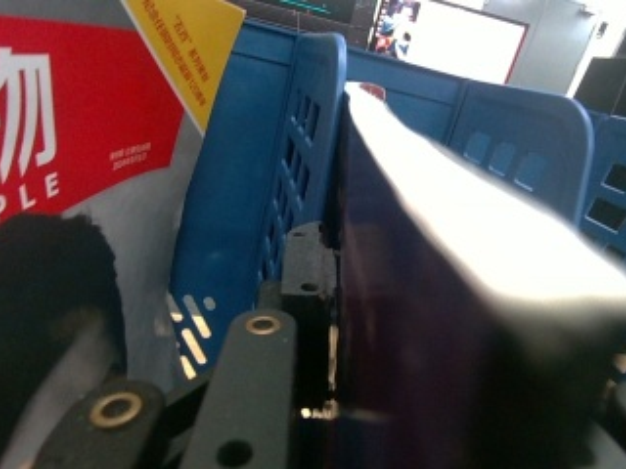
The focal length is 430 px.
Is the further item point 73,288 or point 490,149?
point 490,149

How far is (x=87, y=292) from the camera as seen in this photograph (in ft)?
0.437

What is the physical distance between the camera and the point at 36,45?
0.311 feet

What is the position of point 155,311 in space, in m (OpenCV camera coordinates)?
(-0.073, 0.036, 0.195)

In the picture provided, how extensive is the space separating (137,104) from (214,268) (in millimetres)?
102

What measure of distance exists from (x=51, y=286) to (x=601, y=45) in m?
5.449

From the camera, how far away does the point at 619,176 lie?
21.8cm

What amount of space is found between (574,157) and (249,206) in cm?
13.5

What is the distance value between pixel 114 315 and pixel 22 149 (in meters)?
0.075

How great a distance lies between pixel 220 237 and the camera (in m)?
0.211

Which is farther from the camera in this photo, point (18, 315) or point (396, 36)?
point (396, 36)

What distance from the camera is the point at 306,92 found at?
0.492 feet

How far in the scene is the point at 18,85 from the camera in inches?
3.64

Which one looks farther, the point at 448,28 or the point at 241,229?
the point at 448,28

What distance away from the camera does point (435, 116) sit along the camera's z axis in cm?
20.7

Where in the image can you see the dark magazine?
(454, 294)

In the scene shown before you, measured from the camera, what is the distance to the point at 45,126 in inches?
4.06

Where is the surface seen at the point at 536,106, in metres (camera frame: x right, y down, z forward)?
(0.081, -0.046, 0.155)
